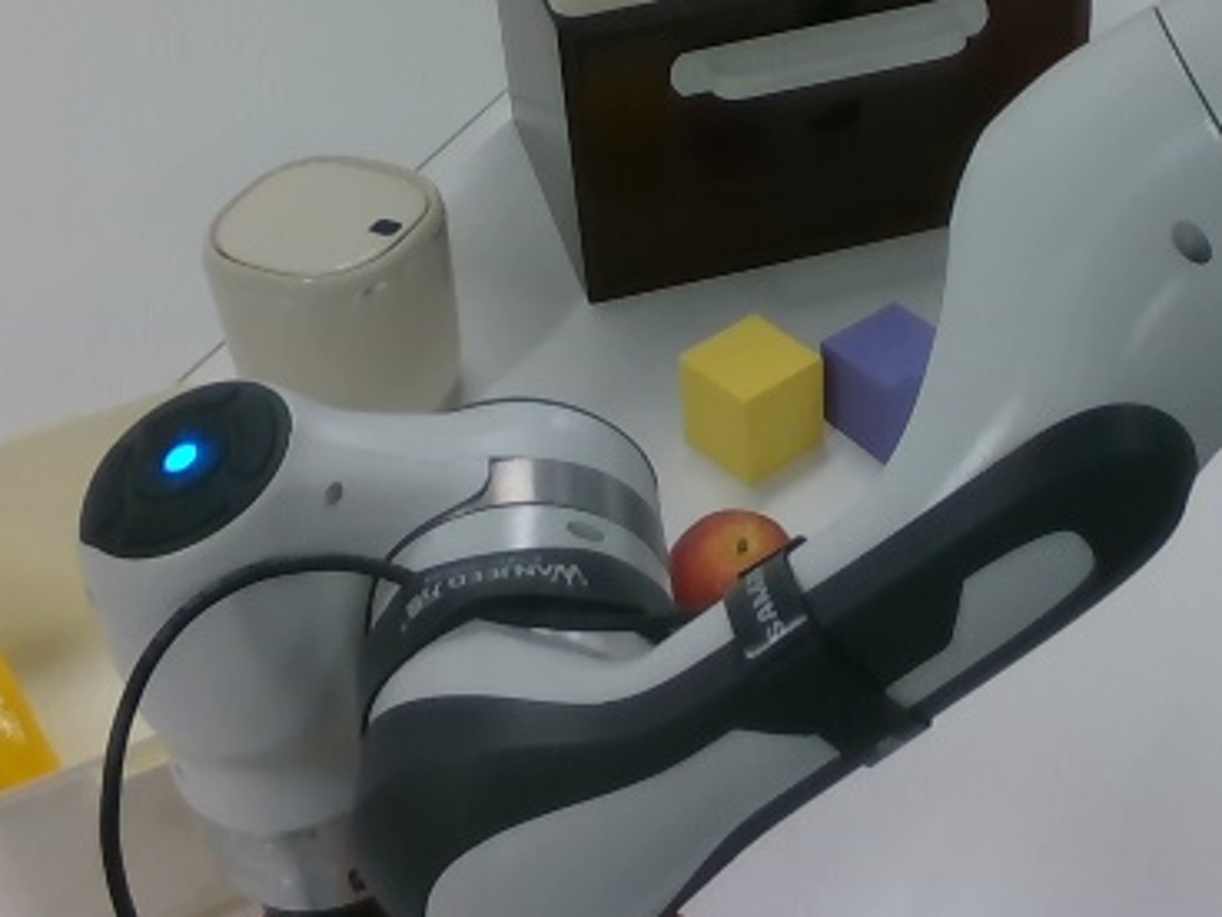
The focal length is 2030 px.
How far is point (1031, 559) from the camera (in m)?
0.523
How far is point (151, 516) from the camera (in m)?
0.589
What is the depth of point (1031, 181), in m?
0.548
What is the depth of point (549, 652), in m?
0.562
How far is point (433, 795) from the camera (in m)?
0.539
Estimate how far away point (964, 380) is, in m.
0.532
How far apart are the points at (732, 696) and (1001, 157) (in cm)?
16.3
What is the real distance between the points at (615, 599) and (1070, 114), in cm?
19.1
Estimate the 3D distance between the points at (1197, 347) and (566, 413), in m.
0.207
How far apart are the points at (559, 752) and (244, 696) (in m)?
0.121
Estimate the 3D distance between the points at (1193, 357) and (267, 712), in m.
0.295
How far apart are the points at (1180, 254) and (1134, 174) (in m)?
0.024
